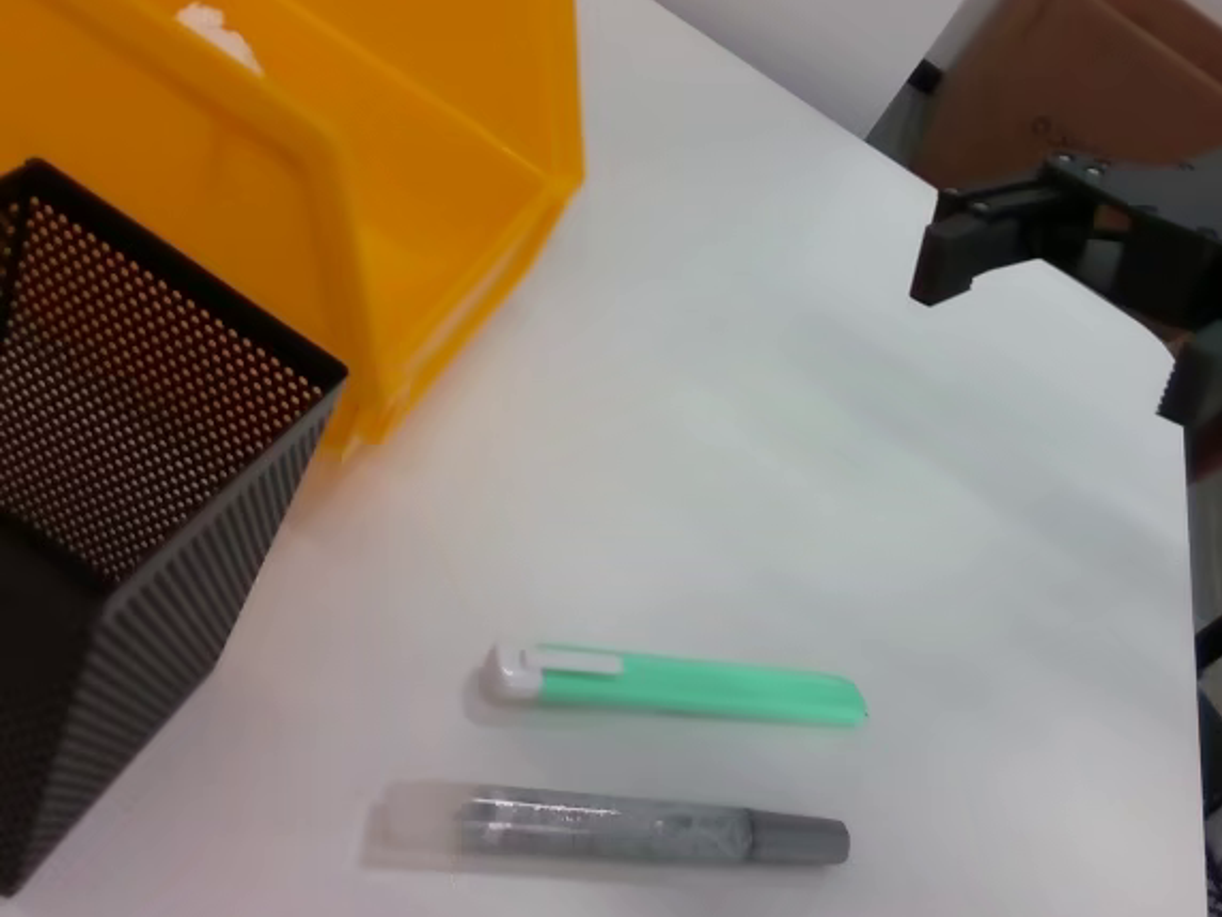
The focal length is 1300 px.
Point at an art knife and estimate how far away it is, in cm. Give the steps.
Location: (684, 689)
Opposite edges: (671, 714), (675, 659)
Apparent span = √((675 - 671)² + (714 - 659)²) = 55 px
True span ≈ 1.6 cm
Distance from the camera = focal length × true span / apparent span = 1300 × 1.6 / 55 = 37.8 cm
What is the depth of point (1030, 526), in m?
0.526
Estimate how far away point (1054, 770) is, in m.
0.439
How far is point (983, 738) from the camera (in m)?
0.433
